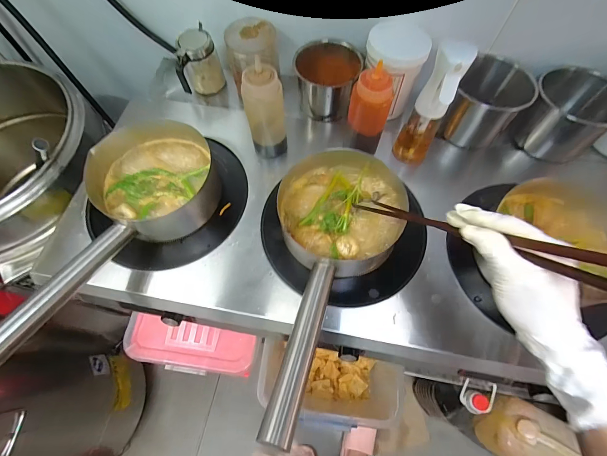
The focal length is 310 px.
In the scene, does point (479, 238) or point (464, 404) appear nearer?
point (479, 238)

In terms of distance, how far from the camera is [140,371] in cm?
101.9

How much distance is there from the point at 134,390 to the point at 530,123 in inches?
50.52

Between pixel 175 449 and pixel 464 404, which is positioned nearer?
pixel 464 404

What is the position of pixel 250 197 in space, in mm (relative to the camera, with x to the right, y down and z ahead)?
(-122, -71, 713)

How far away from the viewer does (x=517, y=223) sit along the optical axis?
0.259 m

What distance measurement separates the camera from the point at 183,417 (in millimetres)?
1117

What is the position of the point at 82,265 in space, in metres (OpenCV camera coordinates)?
(-0.306, 0.053, 0.428)

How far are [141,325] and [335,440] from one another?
78.4 cm

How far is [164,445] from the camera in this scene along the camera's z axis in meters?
1.080

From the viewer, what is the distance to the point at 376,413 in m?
0.813

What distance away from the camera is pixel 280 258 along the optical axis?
20.93 inches

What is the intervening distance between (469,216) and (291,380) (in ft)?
0.836

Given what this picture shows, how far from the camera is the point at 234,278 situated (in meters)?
0.710

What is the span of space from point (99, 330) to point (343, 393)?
963mm

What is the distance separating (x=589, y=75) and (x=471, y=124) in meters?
0.201

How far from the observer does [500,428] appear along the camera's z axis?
0.840 metres

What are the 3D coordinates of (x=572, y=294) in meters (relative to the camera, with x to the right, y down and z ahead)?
(0.219, 0.054, 0.244)

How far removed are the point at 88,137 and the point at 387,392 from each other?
0.935 m

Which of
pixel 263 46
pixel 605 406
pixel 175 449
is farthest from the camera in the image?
pixel 175 449

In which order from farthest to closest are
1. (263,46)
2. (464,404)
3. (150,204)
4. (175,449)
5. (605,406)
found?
(175,449)
(464,404)
(263,46)
(150,204)
(605,406)

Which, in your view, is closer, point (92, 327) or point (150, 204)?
point (150, 204)

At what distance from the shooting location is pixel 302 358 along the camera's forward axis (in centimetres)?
36.0
